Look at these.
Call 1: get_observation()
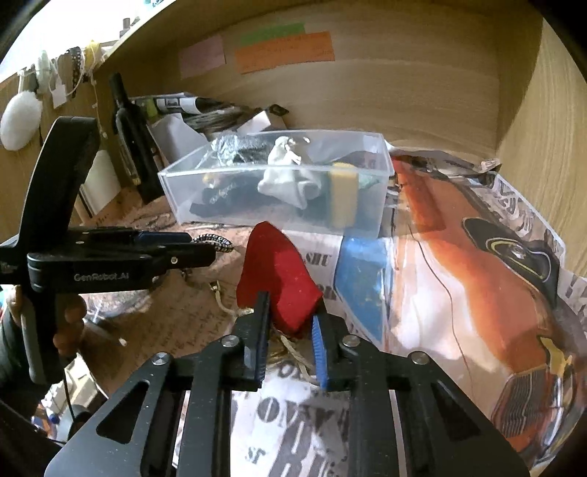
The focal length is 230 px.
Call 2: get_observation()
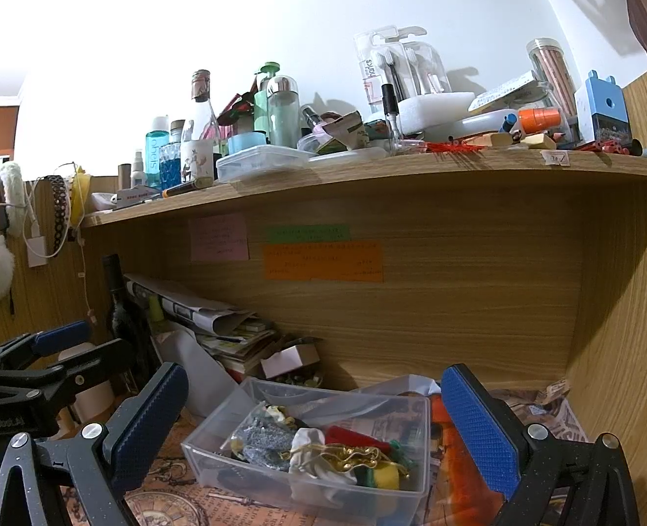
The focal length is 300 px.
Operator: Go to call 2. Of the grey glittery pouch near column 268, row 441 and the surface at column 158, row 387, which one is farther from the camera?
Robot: The grey glittery pouch near column 268, row 441.
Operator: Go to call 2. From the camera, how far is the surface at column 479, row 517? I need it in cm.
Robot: 20.0 centimeters.
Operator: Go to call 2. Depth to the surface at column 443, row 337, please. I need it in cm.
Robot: 42.8 centimeters.
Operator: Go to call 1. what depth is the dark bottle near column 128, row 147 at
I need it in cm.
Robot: 31.8 centimeters.
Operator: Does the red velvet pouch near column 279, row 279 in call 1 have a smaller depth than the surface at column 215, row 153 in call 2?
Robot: Yes.
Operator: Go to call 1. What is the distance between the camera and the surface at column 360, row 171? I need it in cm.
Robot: 17.2 centimeters.
